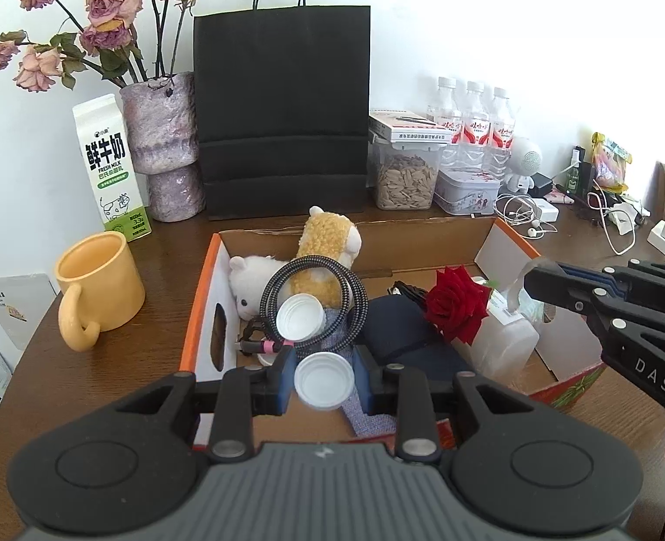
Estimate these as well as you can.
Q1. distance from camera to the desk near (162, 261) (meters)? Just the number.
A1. 0.404

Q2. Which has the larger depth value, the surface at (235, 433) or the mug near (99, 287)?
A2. mug near (99, 287)

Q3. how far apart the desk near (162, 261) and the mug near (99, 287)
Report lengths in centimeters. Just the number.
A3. 14.3

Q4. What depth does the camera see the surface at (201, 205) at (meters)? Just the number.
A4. 0.517

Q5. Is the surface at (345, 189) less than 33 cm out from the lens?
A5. No.

